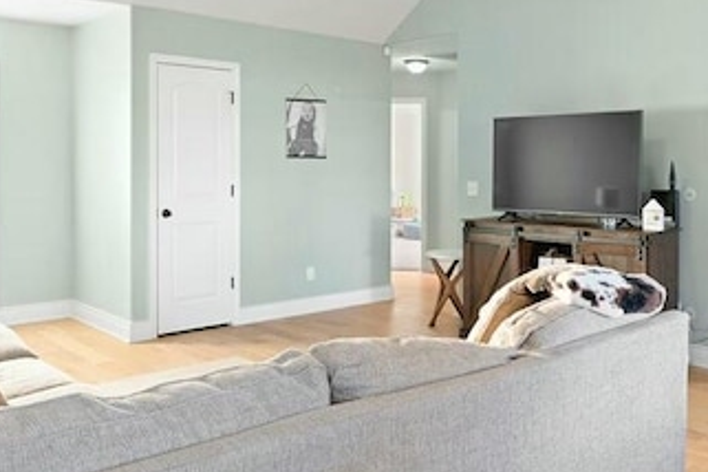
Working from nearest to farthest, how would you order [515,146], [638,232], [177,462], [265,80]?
[177,462], [638,232], [515,146], [265,80]

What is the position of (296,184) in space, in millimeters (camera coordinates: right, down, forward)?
(-463, -450, 6436)

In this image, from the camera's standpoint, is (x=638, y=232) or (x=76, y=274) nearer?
(x=638, y=232)

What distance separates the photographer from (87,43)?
242 inches

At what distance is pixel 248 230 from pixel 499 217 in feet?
6.67

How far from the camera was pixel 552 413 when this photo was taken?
79.8 inches

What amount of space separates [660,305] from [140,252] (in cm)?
417

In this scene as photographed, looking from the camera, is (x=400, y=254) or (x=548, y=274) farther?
(x=400, y=254)

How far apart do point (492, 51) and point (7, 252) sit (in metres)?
4.13

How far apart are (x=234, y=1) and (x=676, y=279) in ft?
12.3

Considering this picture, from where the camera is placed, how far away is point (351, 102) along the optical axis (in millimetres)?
6709

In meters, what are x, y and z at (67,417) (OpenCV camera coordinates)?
(-0.50, 0.32, 1.44)

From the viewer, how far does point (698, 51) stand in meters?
4.39

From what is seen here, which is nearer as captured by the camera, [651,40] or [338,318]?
[651,40]

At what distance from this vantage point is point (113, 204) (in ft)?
19.4

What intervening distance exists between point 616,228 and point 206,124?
318cm

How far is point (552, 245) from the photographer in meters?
5.16

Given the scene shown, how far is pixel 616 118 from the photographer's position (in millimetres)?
4595

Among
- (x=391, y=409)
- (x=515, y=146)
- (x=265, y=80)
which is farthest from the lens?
(x=265, y=80)

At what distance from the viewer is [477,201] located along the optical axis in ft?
19.6

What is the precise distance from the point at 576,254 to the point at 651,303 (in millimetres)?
2325

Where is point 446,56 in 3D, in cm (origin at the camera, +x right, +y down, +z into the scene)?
(82, -158, 643)

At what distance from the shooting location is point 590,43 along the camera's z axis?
4.99m
